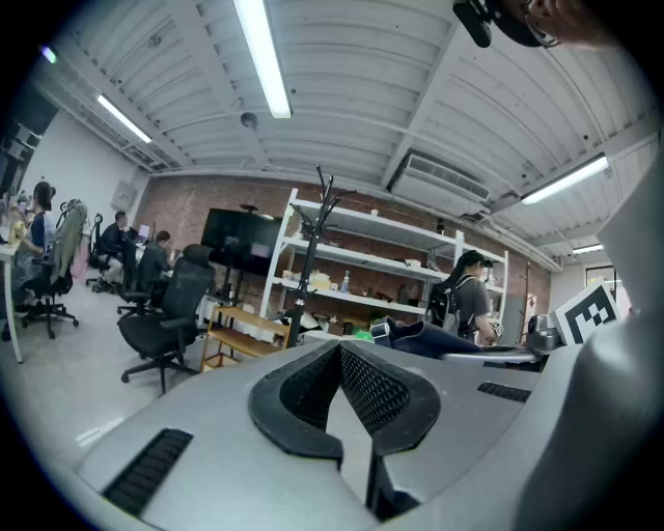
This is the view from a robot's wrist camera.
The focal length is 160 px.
Of the cap @ <440, 338> and the surface at <295, 213>, the one sitting further away is the surface at <295, 213>.
Looking at the surface at <333, 144> and the surface at <417, 207>, what sits nearer the lens is the surface at <333, 144>.
The camera is separated from the surface at <306, 322> by 1.5 metres.
In this image, the depth of the surface at <272, 179> is roughly 2.2 metres.
From where the picture was taken, the surface at <357, 205> is about 2.2 metres away.
The camera is separated from the surface at <218, 177> by 2.2 metres.
Between the cap @ <440, 338> and the surface at <272, 179>, the distance is 2.8 metres.
The Euclidean distance from the surface at <218, 177> to the surface at <357, 205> measures 2.5 metres.
